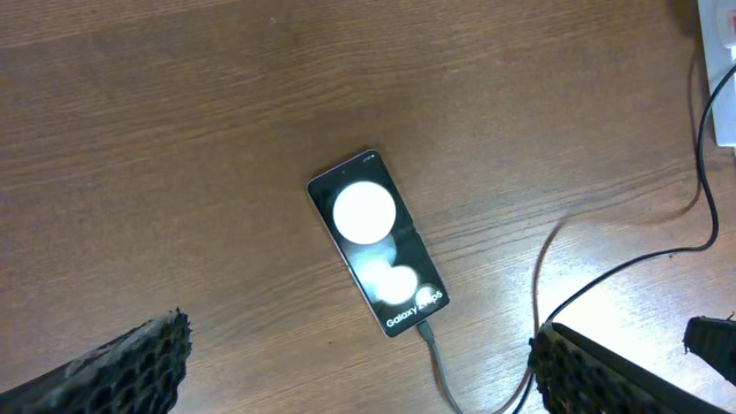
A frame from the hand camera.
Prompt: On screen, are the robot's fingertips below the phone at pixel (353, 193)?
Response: yes

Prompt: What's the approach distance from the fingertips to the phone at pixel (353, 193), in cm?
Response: about 22.9 cm

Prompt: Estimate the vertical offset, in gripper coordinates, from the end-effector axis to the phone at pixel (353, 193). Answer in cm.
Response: down: 6.1 cm

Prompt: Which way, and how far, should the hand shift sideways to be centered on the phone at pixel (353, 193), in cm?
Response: left: 1.3 cm

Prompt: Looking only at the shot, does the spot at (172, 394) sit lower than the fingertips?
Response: yes

